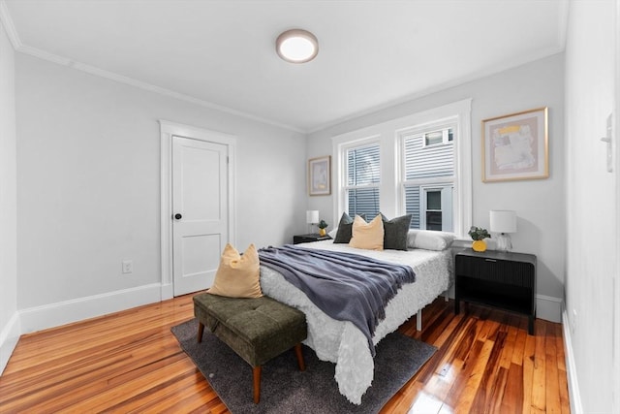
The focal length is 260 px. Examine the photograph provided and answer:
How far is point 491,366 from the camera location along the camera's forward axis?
175 centimetres

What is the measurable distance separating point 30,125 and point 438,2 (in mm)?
3523

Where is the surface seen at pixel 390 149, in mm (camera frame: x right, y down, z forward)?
(1112, -786, 3553)

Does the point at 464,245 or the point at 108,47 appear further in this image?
the point at 464,245

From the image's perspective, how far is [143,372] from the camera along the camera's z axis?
5.73 ft

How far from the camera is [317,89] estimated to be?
310 centimetres

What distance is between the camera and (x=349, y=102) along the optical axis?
348cm

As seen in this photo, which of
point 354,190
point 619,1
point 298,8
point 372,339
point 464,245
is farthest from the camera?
point 354,190

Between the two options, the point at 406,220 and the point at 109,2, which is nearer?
the point at 109,2

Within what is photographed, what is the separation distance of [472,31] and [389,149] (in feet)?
5.30

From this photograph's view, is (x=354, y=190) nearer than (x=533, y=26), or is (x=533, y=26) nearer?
(x=533, y=26)

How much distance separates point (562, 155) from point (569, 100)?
1.94ft

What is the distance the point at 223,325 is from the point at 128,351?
96 centimetres

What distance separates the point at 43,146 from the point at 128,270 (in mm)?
1420

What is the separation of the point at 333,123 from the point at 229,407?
12.7 ft

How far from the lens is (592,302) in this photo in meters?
1.03

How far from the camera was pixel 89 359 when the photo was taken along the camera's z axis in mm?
1917

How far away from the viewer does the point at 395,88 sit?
10.1ft

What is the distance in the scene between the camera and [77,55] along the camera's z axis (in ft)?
7.89

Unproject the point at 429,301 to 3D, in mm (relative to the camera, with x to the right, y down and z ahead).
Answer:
(1083, 850, 2338)

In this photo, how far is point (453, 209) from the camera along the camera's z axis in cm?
305

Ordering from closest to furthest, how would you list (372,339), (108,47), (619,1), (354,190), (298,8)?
(619,1) < (372,339) < (298,8) < (108,47) < (354,190)

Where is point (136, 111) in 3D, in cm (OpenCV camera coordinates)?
(-196, -108, 292)
